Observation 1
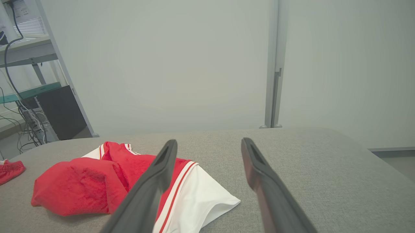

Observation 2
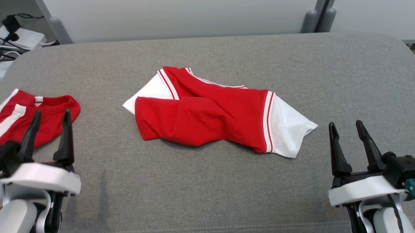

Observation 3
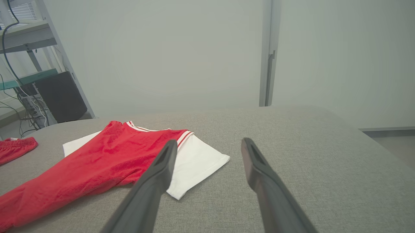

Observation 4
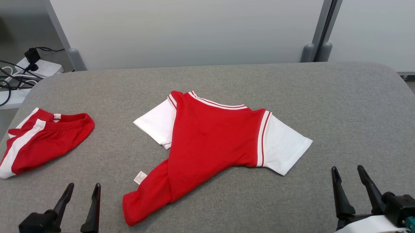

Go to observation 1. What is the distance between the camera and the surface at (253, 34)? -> approximately 62.6 cm
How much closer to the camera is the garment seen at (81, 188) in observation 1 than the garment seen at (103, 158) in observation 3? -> 4.7 cm
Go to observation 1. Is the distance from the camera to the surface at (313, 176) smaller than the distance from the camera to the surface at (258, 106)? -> yes
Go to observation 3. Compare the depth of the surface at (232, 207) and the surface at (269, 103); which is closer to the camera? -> the surface at (232, 207)
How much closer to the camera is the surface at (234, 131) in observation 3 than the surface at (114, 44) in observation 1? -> 31.0 cm
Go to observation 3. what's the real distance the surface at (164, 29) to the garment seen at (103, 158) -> approximately 63.0 cm
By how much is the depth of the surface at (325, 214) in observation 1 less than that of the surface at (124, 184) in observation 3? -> 4.5 cm
